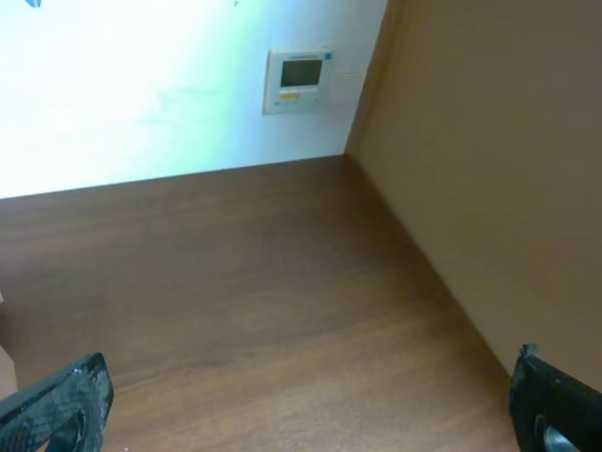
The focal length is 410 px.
When you look at this photo, can you tell me which of the two, the spot at 302,88 or the spot at 531,109, is positioned farther away from the camera that took it?
It's the spot at 302,88.
What's the z-distance of the spot at 391,187 from the camera? Round it.
34 inches, roughly.
Now determine: the spot at 502,315 or the spot at 153,411, which is farther from the camera?
That's the spot at 502,315.
How far is the spot at 271,38 from where the picture was taken? Round it.
28 inches or so.
Depth reading at the spot at 3,235? Round it.
Looks like 27 inches.
